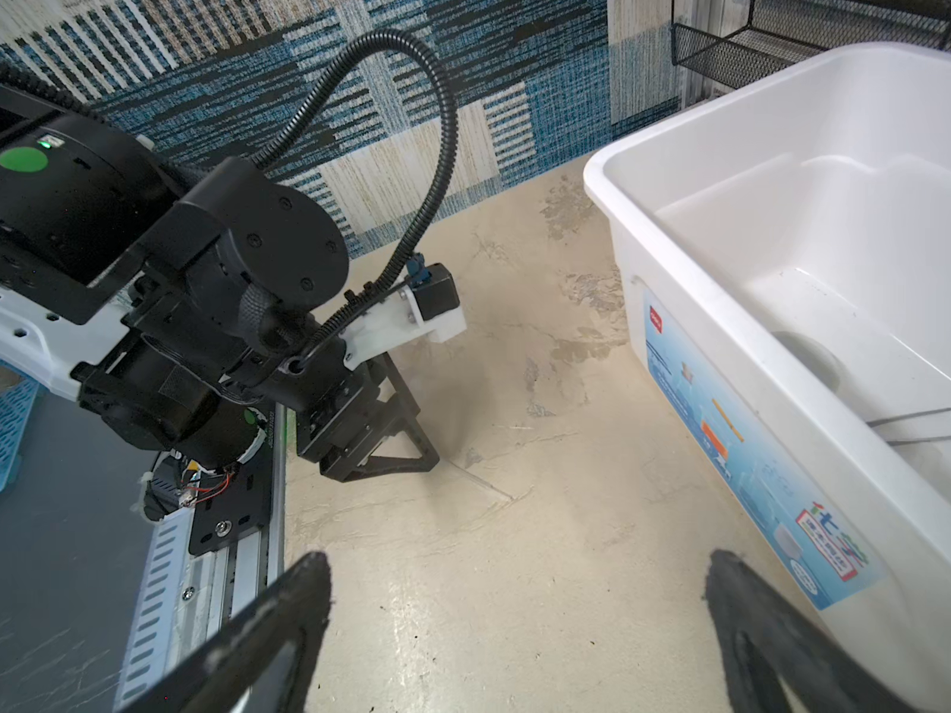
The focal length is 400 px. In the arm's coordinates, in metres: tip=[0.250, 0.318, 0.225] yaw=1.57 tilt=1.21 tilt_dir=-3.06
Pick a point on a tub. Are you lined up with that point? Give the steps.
Tub: pixel (618, 204)
Where the gripper would land if lowered vertically: (584, 676)
Offset right in the image ~ 0.057 m
Offset up in the image ~ 0.195 m
Image right, in the arm's axes = (cos(yaw), sin(yaw)) = (cos(1.57), sin(1.57)) = (0.001, 1.000)
Image up, in the arm's axes = (-sin(yaw), cos(yaw)) = (-1.000, 0.001)
Move = offset right * image right + offset up * image up = 0.057 * (0.001, 1.000) + 0.195 * (-1.000, 0.001) = (-0.195, 0.057) m
Goal = tip + move = (0.250, 0.318) + (-0.195, 0.057) = (0.055, 0.375) m
Distance to move = sqrt((-0.195)**2 + 0.057**2) = 0.203 m
Lined up (within 0.02 m)? 0.203 >= 0.02, so no
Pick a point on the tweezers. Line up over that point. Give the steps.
Tweezers: pixel (913, 415)
Where the gripper would land if lowered vertically: (584, 676)
Offset right in the image ~ 0.254 m
Offset up in the image ~ 0.133 m
Image right, in the arm's axes = (cos(yaw), sin(yaw)) = (cos(1.57), sin(1.57)) = (0.001, 1.000)
Image up, in the arm's axes = (-sin(yaw), cos(yaw)) = (-1.000, 0.001)
Move = offset right * image right + offset up * image up = 0.254 * (0.001, 1.000) + 0.133 * (-1.000, 0.001) = (-0.133, 0.254) m
Goal = tip + move = (0.250, 0.318) + (-0.133, 0.254) = (0.117, 0.572) m
Distance to move = sqrt((-0.133)**2 + 0.254**2) = 0.287 m
Lined up before the move (within 0.02 m)? 0.287 >= 0.02, so no
